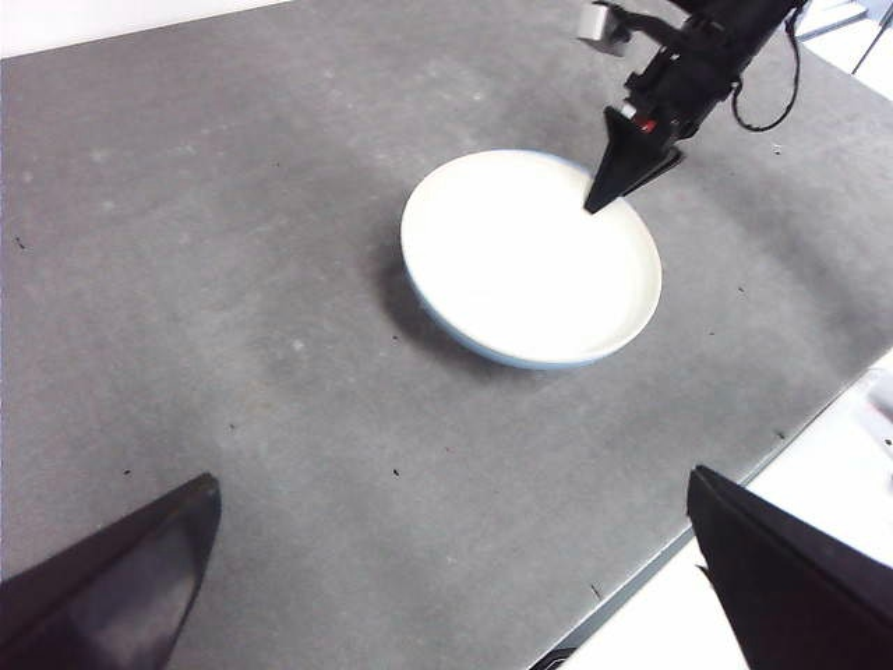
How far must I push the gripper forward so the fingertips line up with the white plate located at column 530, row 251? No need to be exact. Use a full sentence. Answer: In the gripper's forward direction, the gap from the tips to the white plate located at column 530, row 251 measures 0.43 m.
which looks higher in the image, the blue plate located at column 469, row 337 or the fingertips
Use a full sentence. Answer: The blue plate located at column 469, row 337 is higher in the image.
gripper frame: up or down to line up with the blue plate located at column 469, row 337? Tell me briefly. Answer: Shift down.
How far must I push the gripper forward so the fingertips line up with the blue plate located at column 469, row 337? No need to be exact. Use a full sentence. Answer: In the gripper's forward direction, the gap from the tips to the blue plate located at column 469, row 337 measures 0.34 m.
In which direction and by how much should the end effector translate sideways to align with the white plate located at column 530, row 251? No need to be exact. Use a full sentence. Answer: The lateral shift required before the jaws line up with the white plate located at column 530, row 251 is 0.06 m right.
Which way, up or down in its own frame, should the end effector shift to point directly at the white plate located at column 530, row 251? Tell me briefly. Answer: It's down.
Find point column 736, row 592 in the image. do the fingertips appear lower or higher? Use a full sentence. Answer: The fingertips are higher in the image.
